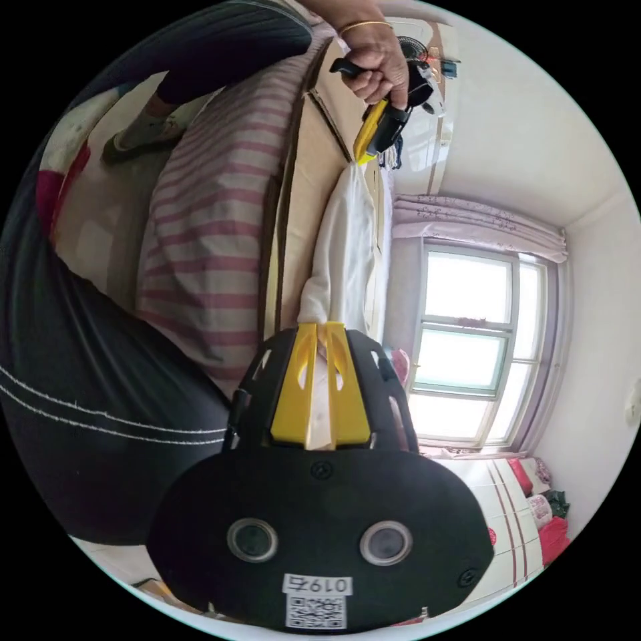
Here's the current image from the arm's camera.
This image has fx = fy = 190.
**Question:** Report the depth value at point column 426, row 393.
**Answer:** The camera is 268 cm from point column 426, row 393.

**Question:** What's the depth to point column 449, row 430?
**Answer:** Approximately 262 cm.

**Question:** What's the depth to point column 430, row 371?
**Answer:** 269 cm.

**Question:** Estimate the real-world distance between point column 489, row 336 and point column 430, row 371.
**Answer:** Roughly 115 cm.

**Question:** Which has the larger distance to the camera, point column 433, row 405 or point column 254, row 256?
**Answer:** Probably point column 433, row 405.

